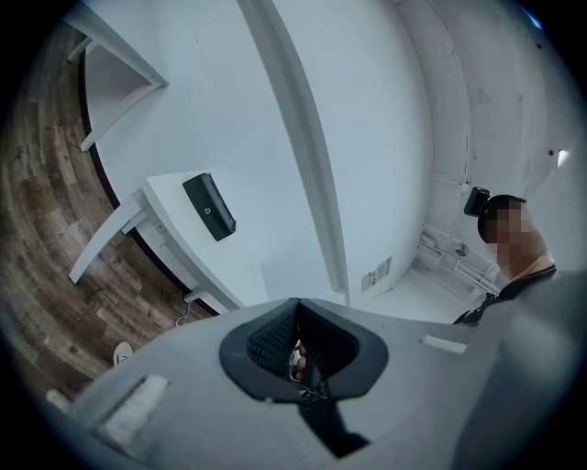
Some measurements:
[INFO] the box at <209, 207> distance from the surface at <363, 282>: 64.3 inches
[INFO] the surface at <252, 197> distance from the surface at <365, 218>: 33.8 inches
[INFO] the surface at <395, 309> distance from the surface at <390, 267>: 33.9 inches
